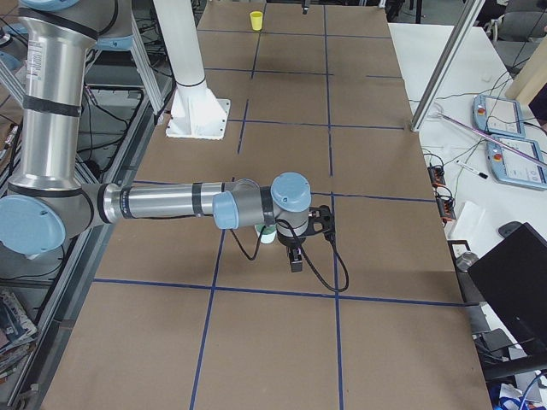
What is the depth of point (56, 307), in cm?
172.6
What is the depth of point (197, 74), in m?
1.25
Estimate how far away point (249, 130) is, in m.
1.45
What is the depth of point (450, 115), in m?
1.68
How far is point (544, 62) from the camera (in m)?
1.52
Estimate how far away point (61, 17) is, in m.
0.51
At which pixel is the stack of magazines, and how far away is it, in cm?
(18, 332), 151.9 cm
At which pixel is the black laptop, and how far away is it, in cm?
(510, 281), 84.1 cm
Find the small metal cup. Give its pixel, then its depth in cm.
(465, 260), 108.8 cm
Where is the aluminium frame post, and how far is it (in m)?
(444, 73), 1.185 m
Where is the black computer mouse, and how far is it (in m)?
(503, 231), 1.242 m
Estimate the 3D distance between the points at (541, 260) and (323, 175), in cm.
74.0
